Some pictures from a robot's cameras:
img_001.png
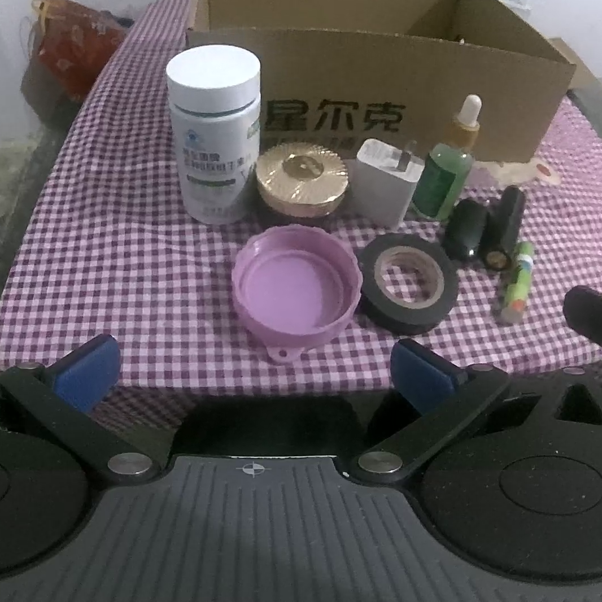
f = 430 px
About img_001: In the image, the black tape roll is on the right.
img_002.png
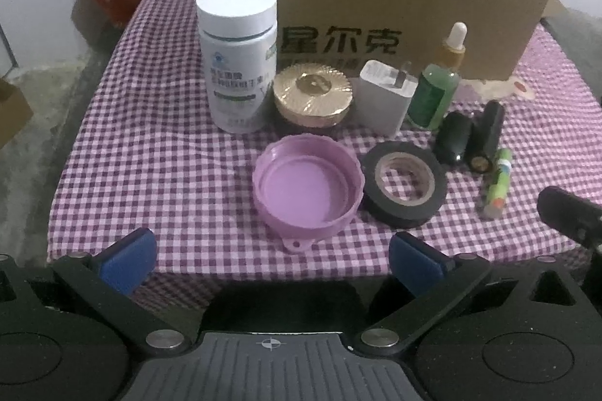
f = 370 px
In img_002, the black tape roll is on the right.
